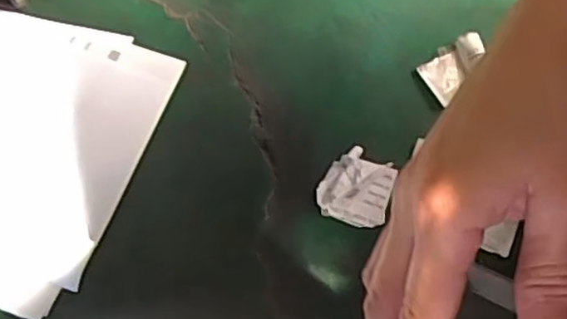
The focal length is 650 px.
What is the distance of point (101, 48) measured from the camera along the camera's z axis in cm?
61.0

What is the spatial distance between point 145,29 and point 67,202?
0.173 m

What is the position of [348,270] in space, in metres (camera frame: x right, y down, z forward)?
(0.054, 0.092, 0.529)

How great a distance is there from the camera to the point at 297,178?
1.843 feet

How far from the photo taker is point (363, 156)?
55.8cm

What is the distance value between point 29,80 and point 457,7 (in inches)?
15.33

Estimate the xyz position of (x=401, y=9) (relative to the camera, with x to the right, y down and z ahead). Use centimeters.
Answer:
(11.3, -14.2, 61.2)

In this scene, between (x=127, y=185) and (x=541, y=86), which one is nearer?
(x=541, y=86)

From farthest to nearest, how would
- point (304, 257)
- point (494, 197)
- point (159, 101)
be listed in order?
point (159, 101) > point (304, 257) > point (494, 197)

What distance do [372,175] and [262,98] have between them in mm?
123

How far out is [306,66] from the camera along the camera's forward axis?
601mm

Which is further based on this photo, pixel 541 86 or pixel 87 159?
pixel 87 159

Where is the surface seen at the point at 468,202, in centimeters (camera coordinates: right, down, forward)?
(5.8, 1.3, 19.9)

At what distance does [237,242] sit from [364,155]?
0.131m

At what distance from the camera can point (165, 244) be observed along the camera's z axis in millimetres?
548

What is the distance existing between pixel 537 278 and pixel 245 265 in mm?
364

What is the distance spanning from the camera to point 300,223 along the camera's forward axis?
0.546 metres

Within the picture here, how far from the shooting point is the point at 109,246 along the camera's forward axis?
548 millimetres

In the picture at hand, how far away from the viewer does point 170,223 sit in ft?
1.821

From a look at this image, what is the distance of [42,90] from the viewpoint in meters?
0.592

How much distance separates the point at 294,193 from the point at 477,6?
0.251m

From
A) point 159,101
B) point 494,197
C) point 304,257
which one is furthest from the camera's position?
point 159,101

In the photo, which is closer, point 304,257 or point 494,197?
point 494,197
